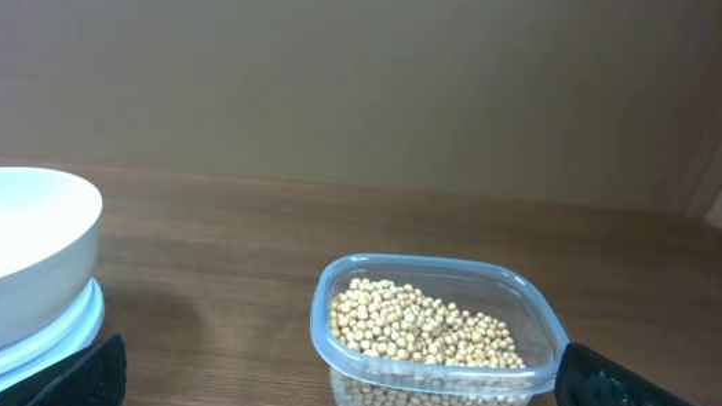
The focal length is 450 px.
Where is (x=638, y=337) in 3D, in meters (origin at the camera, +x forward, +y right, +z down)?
(0.408, 0.248, 0.121)

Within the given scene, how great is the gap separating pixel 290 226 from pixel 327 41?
23.5cm

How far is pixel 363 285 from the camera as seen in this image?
33.0 centimetres

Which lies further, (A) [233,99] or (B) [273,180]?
(B) [273,180]

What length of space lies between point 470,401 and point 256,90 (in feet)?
1.501

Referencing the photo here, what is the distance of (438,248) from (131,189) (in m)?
0.389

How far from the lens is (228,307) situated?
38.0 cm

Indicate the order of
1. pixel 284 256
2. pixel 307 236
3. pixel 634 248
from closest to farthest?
pixel 284 256
pixel 307 236
pixel 634 248

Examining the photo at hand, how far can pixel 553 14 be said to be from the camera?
0.552 m

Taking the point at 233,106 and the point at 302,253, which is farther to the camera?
the point at 233,106

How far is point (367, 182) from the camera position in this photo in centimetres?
64.3

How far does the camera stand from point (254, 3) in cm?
53.1

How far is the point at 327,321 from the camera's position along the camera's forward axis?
276mm

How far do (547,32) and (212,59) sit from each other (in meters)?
0.422

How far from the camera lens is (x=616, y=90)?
0.597 meters

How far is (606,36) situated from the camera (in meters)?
0.566

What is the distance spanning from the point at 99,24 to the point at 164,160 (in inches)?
7.39

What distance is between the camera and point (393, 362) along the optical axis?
0.818 ft

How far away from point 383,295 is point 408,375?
8.5 centimetres

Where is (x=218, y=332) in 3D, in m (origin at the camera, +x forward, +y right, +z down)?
(0.352, -0.114, 0.103)

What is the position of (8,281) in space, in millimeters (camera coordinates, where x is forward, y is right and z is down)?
(233, -191, 43)

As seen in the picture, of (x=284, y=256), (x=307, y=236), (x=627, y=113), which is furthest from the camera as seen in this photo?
(x=627, y=113)

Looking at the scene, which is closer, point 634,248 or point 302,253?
point 302,253
